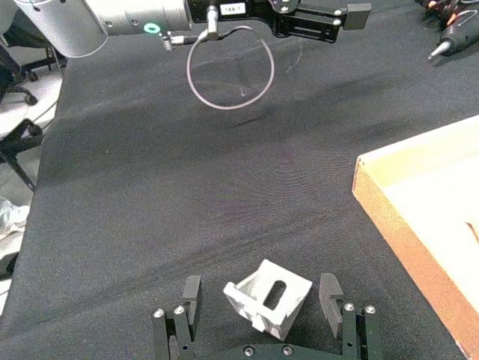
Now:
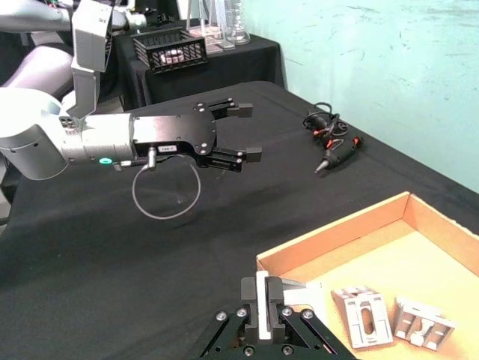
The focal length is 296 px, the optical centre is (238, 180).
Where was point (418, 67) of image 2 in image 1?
out of view
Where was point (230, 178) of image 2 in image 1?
[307, 67]
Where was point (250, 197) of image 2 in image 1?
[335, 90]
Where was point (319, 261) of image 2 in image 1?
[439, 171]
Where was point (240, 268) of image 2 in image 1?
[325, 175]
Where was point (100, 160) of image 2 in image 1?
[145, 27]
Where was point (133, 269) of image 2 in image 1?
[190, 170]
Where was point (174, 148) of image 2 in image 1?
[242, 9]
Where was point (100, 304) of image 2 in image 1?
[154, 206]
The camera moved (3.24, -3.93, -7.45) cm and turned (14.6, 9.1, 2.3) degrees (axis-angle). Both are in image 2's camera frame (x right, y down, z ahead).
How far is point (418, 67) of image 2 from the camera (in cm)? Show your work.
Same point in image 1: out of view, so can't triangulate
Depth by eye ≈ 69.1 cm
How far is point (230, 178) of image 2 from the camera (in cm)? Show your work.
Same point in image 1: (307, 67)
Lens distortion: small
Corrected for the turn = (307, 67) rotated by (-14.6, -9.1, -2.3) degrees = (253, 147)
Disparity in y = 147 - 178 = -31 px
Pixels from centre = 147 - 180 = -33 px
Depth = (focal length · move down - pixels from centre · move ahead) / disparity = (296 · (-3.93) - (-33) · (-7.45)) / (-31) = (-1163.28 - 245.85) / (-31) = -1409.13 / (-31) = 45.5 cm
